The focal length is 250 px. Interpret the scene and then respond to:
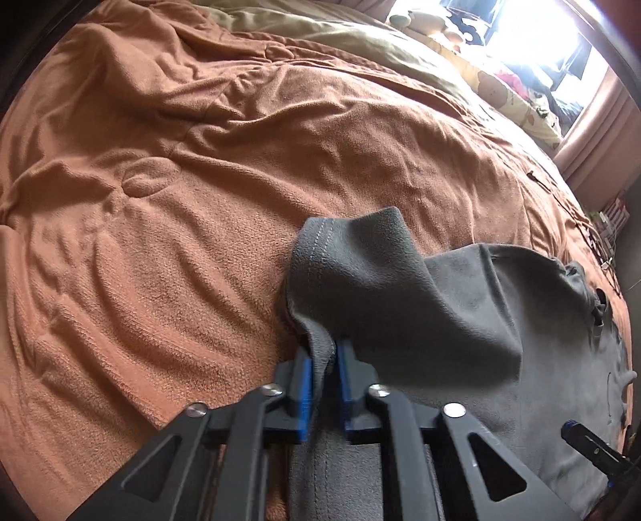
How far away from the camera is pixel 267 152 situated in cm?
17.8

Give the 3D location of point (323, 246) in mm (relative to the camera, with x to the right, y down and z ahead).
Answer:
(1, -17, 129)

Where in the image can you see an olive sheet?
(320,31)

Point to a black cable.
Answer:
[589, 244]

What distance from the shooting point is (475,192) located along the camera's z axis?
21.9 cm

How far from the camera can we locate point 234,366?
0.341ft

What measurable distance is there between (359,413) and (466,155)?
0.941 ft

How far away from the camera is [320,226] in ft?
0.46

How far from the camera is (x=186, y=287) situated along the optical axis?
11.6cm

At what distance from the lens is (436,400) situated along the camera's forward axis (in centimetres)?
11.4

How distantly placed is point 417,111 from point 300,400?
307 millimetres

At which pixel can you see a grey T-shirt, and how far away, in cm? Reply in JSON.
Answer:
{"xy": [400, 289], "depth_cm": 11.3}

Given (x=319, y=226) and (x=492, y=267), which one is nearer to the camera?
(x=319, y=226)

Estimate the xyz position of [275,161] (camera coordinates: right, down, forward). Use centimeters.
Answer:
(-3.6, -9.2, 17.7)

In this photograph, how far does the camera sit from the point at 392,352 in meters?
0.12

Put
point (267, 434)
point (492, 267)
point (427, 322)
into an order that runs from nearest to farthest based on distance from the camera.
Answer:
point (267, 434) → point (427, 322) → point (492, 267)

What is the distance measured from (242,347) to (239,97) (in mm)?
228

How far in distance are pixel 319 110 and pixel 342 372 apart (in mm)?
212

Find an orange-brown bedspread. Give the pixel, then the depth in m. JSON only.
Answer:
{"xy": [160, 240], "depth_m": 0.125}

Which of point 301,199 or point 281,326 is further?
point 301,199

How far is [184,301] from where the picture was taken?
113 mm
